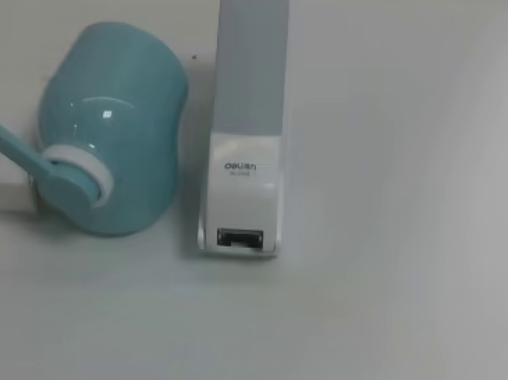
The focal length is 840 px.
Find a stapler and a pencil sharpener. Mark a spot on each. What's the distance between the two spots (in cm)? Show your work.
Stapler: at (247, 120), depth ≈ 40.8 cm
Pencil sharpener: at (113, 127), depth ≈ 38.7 cm
Offset across the image ≈ 6.2 cm
Depth offset = 40.8 - 38.7 = 2.1 cm
Distance = √(offset across the image² + depth offset²) = √(6.2² + 2.1²) = 6.5 cm
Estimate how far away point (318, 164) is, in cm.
48.1
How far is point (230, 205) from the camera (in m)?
0.40
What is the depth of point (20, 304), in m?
0.42
